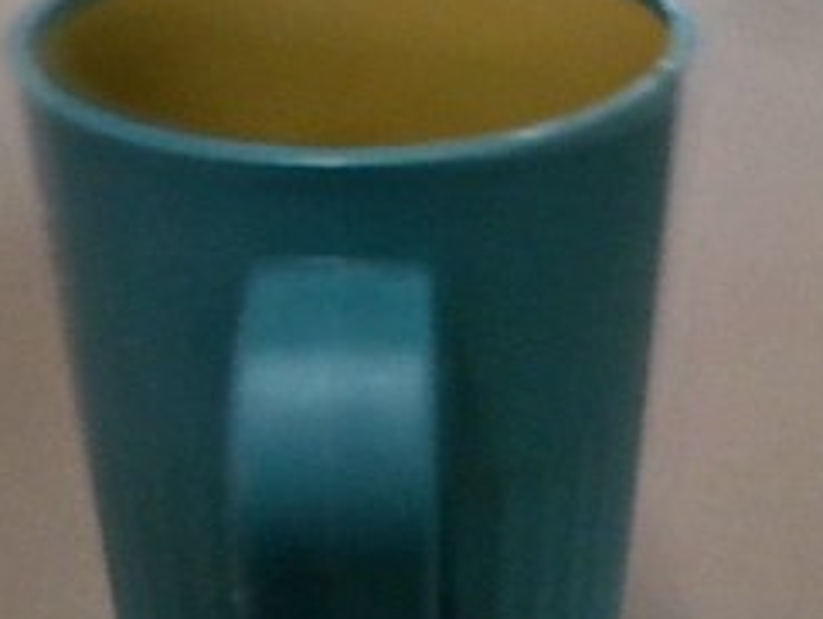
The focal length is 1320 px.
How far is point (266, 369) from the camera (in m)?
0.12
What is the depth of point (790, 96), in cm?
56.1
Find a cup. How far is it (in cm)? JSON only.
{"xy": [355, 164], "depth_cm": 12.9}
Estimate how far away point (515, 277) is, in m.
0.14
